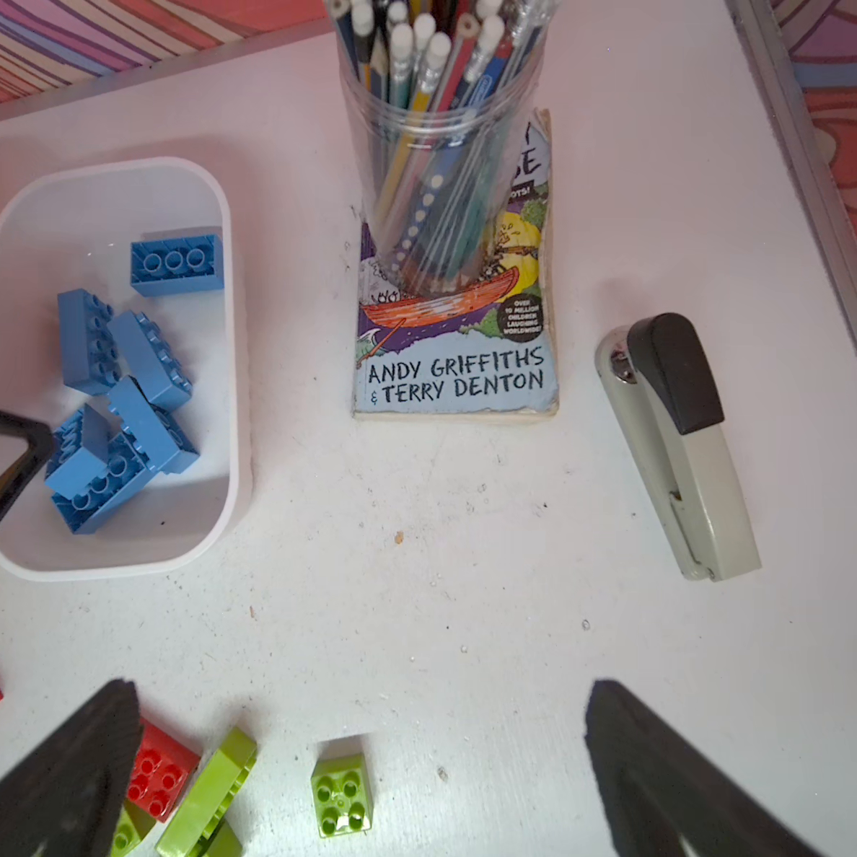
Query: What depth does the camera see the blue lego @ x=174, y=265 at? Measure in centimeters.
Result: 35.7 cm
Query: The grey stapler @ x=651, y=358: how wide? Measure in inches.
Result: 2.0 in
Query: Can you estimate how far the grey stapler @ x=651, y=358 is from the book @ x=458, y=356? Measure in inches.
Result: 4.3 in
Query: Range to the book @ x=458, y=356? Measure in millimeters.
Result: 316 mm
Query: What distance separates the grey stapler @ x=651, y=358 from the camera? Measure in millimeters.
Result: 276 mm
